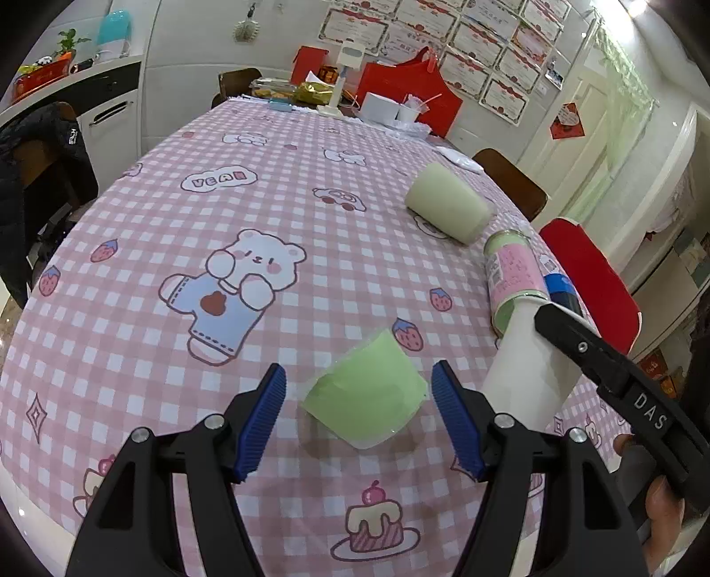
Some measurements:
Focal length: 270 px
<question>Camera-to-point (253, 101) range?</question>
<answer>54.6 cm.</answer>
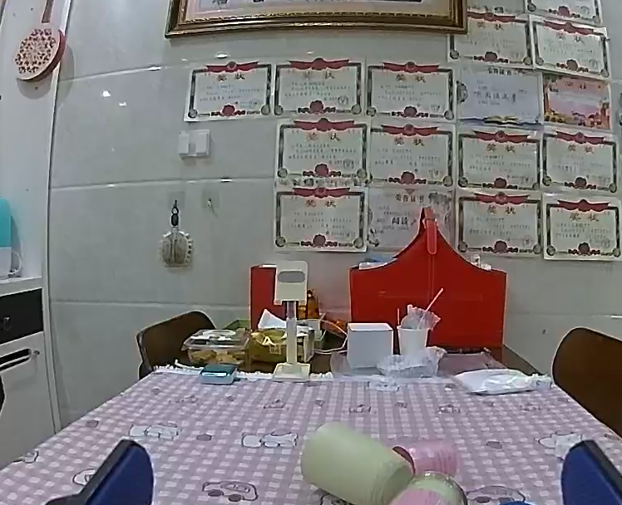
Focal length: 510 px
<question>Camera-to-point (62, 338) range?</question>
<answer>165.4 cm.</answer>
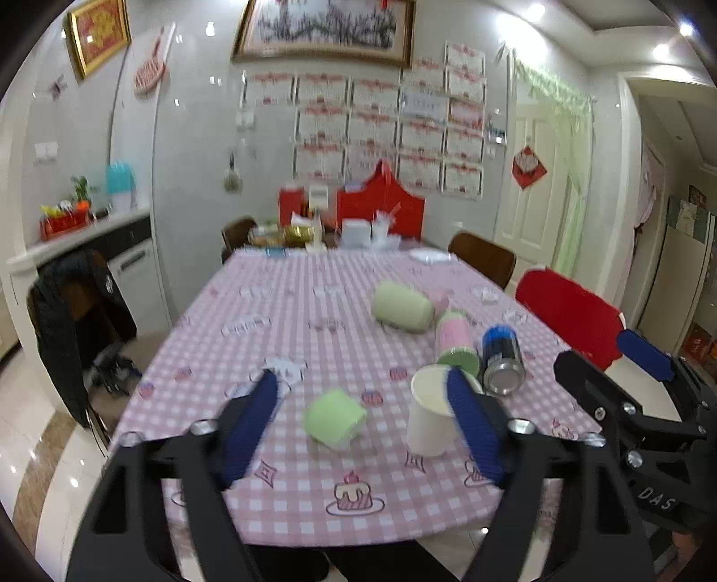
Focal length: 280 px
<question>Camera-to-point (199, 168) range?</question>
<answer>116.1 cm.</answer>
